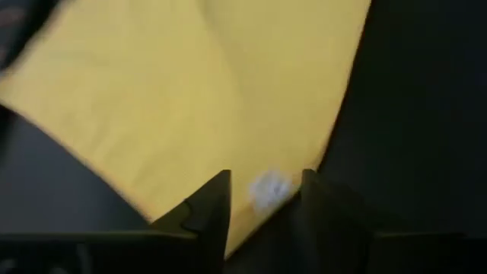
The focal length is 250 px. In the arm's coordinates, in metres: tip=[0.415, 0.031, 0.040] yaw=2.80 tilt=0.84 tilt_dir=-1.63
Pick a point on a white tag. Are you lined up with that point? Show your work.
White tag: pixel (268, 189)
Going straight down, the gripper lands at: (284, 200)
Offset right in the image ~ -0.010 m
Offset up in the image ~ 0.008 m
Image right, in the arm's axes = (cos(yaw), sin(yaw)) = (cos(2.80), sin(2.80)) = (-0.942, 0.335)
Image up, in the arm's axes = (-sin(yaw), cos(yaw)) = (-0.335, -0.942)
Move = offset right * image right + offset up * image up = -0.010 * (-0.942, 0.335) + 0.008 * (-0.335, -0.942) = (0.007, -0.011) m
Goal = tip + move = (0.415, 0.031) + (0.007, -0.011) = (0.422, 0.020) m
Length of the move = sqrt(0.007**2 + (-0.011)**2) = 0.013 m
Lined up (within 0.02 m)? 0.013 < 0.02, so yes
